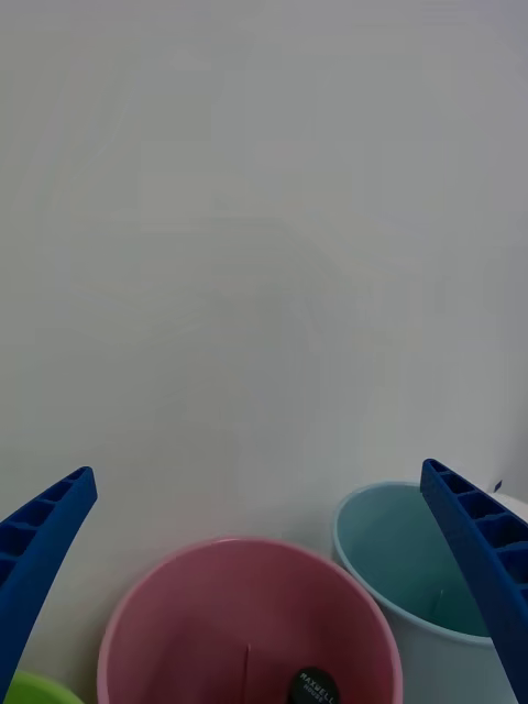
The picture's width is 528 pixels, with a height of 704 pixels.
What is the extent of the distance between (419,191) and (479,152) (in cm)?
10.5

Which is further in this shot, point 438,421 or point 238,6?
point 438,421

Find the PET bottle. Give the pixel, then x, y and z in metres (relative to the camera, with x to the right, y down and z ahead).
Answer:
(318,686), at (0.036, 0.215, 0.277)

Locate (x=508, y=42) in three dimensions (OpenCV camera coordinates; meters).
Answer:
(0.231, -0.292, 0.402)

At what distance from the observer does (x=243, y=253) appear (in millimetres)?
280

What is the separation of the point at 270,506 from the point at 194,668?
0.128 metres

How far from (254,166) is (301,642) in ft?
1.096

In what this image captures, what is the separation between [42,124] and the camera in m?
0.191

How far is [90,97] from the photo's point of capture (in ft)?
0.657

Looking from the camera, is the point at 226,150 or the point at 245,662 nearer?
the point at 226,150

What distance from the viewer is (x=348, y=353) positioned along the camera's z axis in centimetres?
38.4

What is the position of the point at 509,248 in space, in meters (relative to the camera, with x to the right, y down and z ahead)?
(0.310, -0.133, 0.537)

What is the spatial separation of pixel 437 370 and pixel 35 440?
0.429 metres

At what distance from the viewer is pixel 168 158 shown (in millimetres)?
232

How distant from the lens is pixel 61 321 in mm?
219

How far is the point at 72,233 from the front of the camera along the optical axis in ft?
0.694

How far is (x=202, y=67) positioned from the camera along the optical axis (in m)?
0.230

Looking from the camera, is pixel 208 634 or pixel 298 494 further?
pixel 298 494
